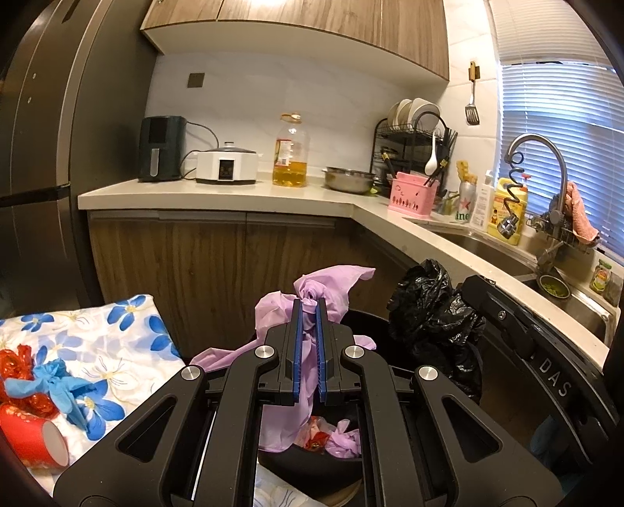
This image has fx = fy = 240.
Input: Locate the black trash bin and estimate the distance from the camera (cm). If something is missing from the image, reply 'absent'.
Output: (374, 324), 31.8 cm
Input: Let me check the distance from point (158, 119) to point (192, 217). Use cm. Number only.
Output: 56.4
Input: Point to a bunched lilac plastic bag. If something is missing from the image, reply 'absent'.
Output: (327, 289)
